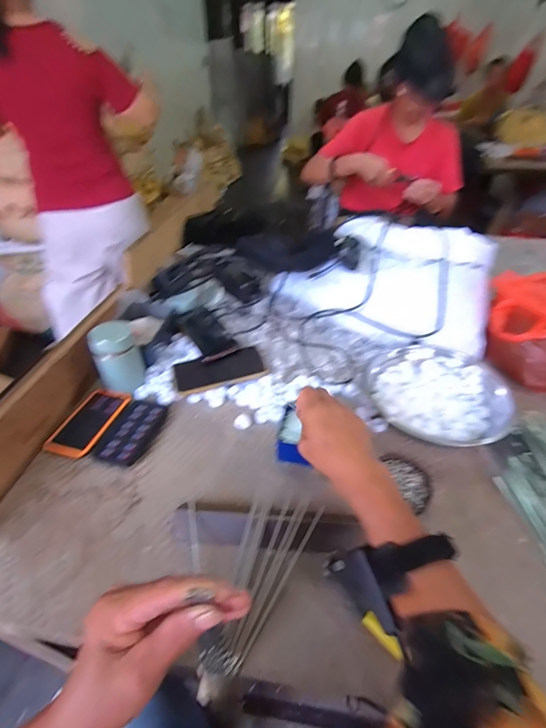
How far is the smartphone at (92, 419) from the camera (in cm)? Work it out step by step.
Edge pixels: (117, 393), (60, 456)
Actual size across the line of sight ≈ 13.7 cm
Size in the image = √((117 − 60)² + (456 − 393)²) = 85 px
Focal length ≈ 350 px
Distance from the camera = focal length × actual size ÷ size in the image = 350 × 13.7 ÷ 85 = 56.4 cm
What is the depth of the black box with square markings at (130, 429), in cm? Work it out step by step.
Edge pixels: (155, 402), (108, 464)
Actual size across the line of sight ≈ 12.2 cm
Size in the image = √((155 − 108)² + (464 − 402)²) = 78 px
Distance from the camera = focal length × actual size ÷ size in the image = 350 × 12.2 ÷ 78 = 54.7 cm
